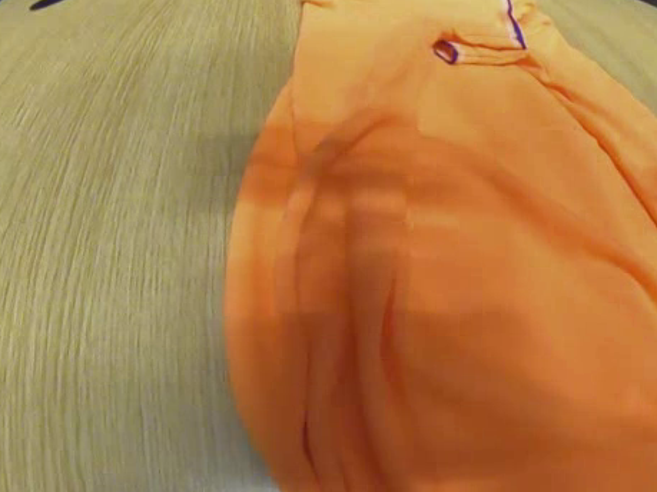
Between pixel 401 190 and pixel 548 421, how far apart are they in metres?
0.120

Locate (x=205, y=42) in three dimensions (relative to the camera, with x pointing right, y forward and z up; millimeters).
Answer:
(-78, 267, 157)

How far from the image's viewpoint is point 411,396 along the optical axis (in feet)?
0.478

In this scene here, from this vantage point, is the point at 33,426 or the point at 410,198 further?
the point at 410,198

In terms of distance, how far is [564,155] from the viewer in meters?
0.215

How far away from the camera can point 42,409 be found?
5.45 inches

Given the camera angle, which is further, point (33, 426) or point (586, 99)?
point (586, 99)

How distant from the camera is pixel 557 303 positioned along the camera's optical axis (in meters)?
0.168

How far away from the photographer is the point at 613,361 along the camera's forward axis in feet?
0.508

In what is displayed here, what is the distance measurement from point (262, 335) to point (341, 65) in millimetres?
180

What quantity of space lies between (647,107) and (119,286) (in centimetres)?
35.2

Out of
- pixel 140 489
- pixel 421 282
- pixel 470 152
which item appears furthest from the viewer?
pixel 470 152

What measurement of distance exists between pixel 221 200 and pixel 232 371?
0.083 meters

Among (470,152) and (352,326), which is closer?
(352,326)

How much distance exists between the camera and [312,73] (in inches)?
9.42

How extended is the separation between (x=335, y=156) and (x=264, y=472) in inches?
5.85

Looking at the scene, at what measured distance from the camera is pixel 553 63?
0.265 meters

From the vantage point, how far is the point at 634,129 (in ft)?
0.772

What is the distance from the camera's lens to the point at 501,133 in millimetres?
220

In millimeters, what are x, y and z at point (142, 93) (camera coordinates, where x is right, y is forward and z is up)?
(-103, 235, 105)

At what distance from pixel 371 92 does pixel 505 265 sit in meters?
0.122

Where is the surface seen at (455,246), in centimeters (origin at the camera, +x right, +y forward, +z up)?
(5.1, 18.0, 0.1)

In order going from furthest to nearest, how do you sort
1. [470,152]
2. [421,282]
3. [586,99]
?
[586,99]
[470,152]
[421,282]
